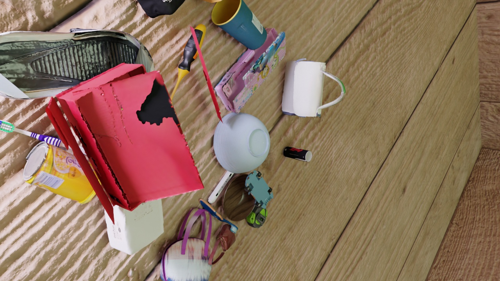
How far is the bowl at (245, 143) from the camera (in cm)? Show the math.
Opposite edges: (241, 112), (241, 173)
Real size ≈ 14.3 cm
Apparent size = 173 − 112 = 61 px
Focal length ≈ 360 px
Distance from the camera = focal length × real size ÷ apparent size = 360 × 14.3 ÷ 61 = 84.4 cm
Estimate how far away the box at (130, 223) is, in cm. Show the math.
Opposite edges: (106, 227), (163, 227)
Real size ≈ 10.9 cm
Apparent size = 163 − 106 = 57 px
Distance from the camera = focal length × real size ÷ apparent size = 360 × 10.9 ÷ 57 = 68.8 cm
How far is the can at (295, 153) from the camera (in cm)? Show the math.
Opposite edges: (283, 150), (312, 157)
Real size ≈ 8.3 cm
Apparent size = √((312 − 283)² + (157 − 150)²) = 30 px
Distance from the camera = focal length × real size ÷ apparent size = 360 × 8.3 ÷ 30 = 99.6 cm
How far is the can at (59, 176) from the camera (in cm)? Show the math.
Opposite edges: (24, 167), (95, 194)
Real size ≈ 12.2 cm
Apparent size = √((95 − 24)² + (194 − 167)²) = 76 px
Distance from the camera = focal length × real size ÷ apparent size = 360 × 12.2 ÷ 76 = 57.8 cm
